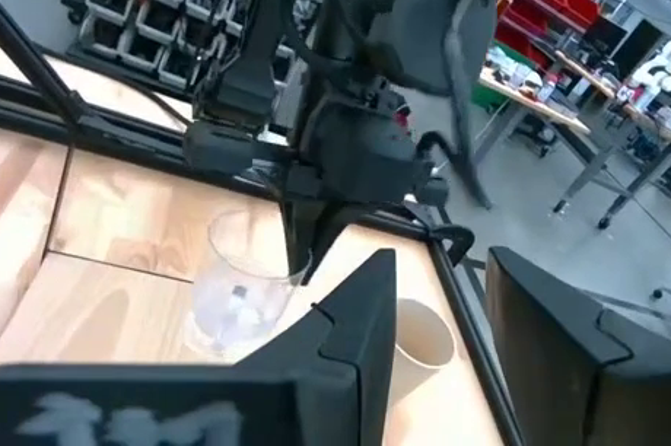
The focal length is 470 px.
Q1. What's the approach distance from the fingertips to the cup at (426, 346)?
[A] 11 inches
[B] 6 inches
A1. A

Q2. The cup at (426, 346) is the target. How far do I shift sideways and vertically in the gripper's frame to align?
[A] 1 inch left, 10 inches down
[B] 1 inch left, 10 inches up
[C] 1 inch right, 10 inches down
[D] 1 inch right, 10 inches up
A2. C

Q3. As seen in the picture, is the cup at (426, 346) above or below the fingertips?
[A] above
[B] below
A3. B

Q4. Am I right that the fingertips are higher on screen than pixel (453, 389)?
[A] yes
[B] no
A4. A

